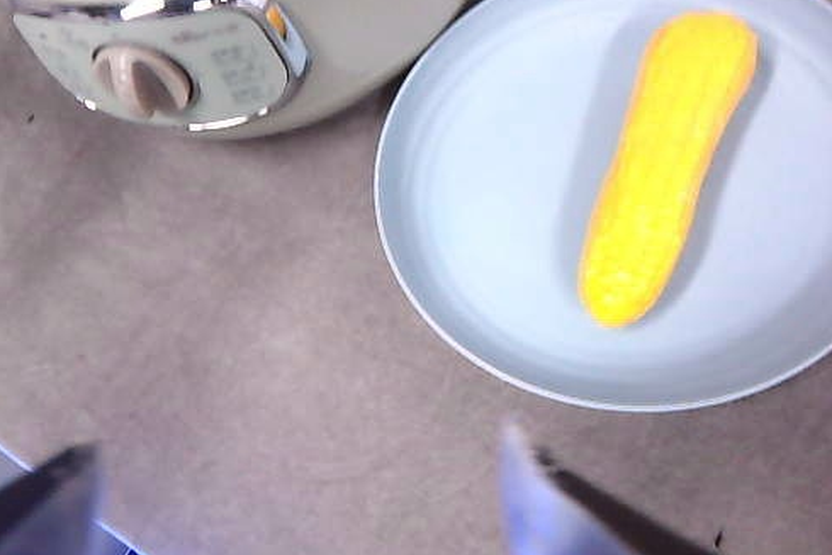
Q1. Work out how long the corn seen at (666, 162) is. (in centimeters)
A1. About 13.1 centimeters

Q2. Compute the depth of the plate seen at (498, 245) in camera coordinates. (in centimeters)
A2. About 33.1 centimeters

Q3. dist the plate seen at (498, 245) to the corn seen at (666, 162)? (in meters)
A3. About 0.073 meters

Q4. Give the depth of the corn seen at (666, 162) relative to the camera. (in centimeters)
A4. About 28.6 centimeters

